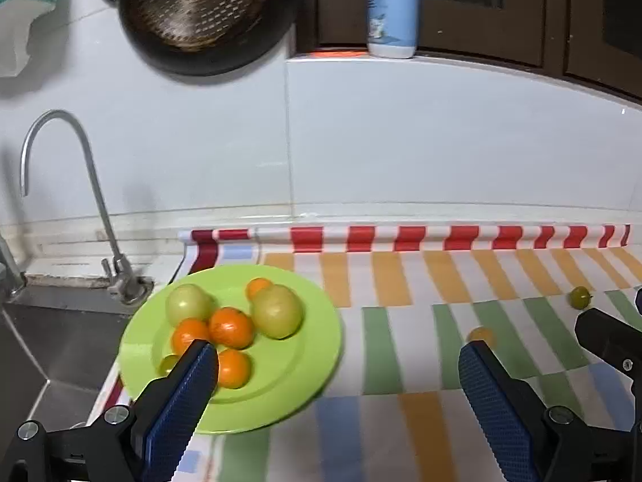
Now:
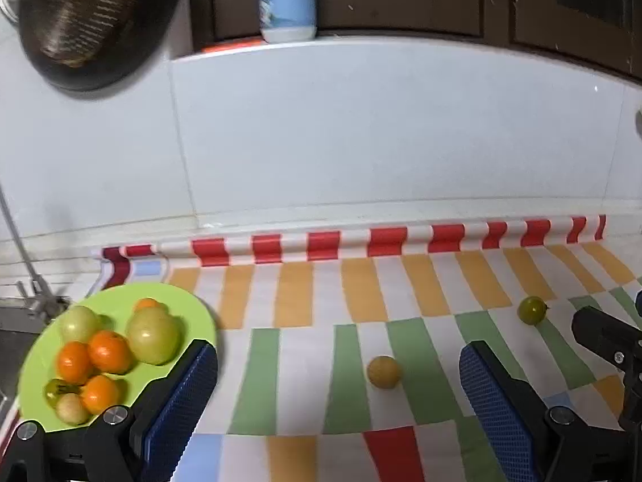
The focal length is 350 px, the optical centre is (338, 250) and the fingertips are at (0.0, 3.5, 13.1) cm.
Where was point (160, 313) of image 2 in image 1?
[286, 290]
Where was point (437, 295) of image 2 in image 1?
[505, 283]
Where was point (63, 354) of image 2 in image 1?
[179, 330]
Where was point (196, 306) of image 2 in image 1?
[308, 286]
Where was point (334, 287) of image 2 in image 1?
[421, 274]
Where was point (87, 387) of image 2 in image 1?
[219, 361]
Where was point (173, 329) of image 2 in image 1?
[298, 306]
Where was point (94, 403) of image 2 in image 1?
[225, 376]
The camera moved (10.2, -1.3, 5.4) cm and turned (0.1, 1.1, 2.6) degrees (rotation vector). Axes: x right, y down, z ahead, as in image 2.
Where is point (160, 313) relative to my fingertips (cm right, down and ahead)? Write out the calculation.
Match in image 1: (286, 290)
Lens distortion: too large to triangulate
Estimated depth ≈ 27.3 cm
Right of the camera ≈ -15.5 cm
Down from the camera ≈ 5.5 cm
From the fingertips = (right, down, depth) − fingertips = (-15.5, 5.5, 27.3) − (0.0, 3.5, 13.1) = (-15.5, 2.0, 14.2) cm
Would closing now pinch that exact spot? no
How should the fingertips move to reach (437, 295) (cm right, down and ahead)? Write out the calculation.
Match in image 1: (505, 283)
Lens distortion: too large to triangulate
Estimated depth ≈ 35.6 cm
Right of the camera ≈ 10.4 cm
Down from the camera ≈ 4.8 cm
From the fingertips = (right, down, depth) − fingertips = (10.4, 4.8, 35.6) − (0.0, 3.5, 13.1) = (10.4, 1.3, 22.5) cm
Would closing now pinch that exact spot? no
